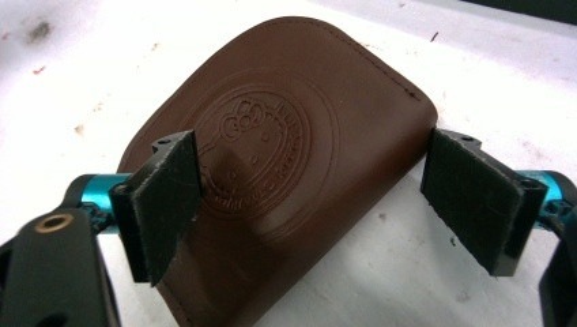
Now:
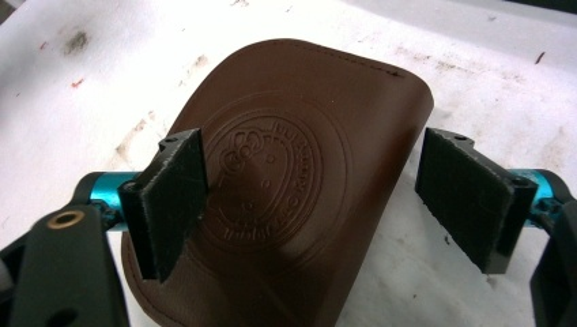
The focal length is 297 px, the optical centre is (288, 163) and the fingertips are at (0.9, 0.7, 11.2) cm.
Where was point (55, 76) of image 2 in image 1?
[17, 64]
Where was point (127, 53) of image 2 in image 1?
[87, 40]
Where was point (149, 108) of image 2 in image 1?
[107, 89]
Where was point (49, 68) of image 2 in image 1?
[11, 56]
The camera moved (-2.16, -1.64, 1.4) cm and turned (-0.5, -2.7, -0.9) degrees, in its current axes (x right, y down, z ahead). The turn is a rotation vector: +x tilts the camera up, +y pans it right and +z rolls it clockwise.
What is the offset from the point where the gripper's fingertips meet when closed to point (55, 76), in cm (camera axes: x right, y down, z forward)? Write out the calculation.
Match in image 1: (17, 64)
Lens distortion: small, but the parallax is too slight for a reliable depth
Estimated depth ≈ 23.8 cm
Right of the camera ≈ -18.9 cm
Down from the camera ≈ -7.0 cm
From the fingertips = (right, down, depth) − fingertips = (-18.9, -7.0, 23.8) − (0.9, 0.7, 11.2) = (-19.8, -7.7, 12.6) cm
Between the fingers? no
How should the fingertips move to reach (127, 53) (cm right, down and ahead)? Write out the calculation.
Match in image 1: (87, 40)
Lens distortion: small
Without the rotation = (87, 40) rotated by (0.5, 2.7, 0.9) degrees = (108, 38)
Parallax in x = 108 − 127 = -19 px
Pixels from centre = 108 − 288 = -180 px
Depth = (focal length × move right − pixels from centre × move ahead) / parallax = (297 × (-2.16) − (-180) × 1.4) / (-19) = (-641.52 − (-252)) / (-19) = -389.52 / (-19) = 20.5 cm
Right of the camera = (x − centre x) × depth / focal length = (127 − 288) × 20.5 / 297 = -11.1 cm
Down from the camera = (y − centre y) × depth / focal length = (53 − 163) × 20.5 / 297 = -7.6 cm
From the fingertips = (right, down, depth) − fingertips = (-11.1, -7.6, 20.5) − (0.9, 0.7, 11.2) = (-12.0, -8.3, 9.3) cm
Between the fingers? no
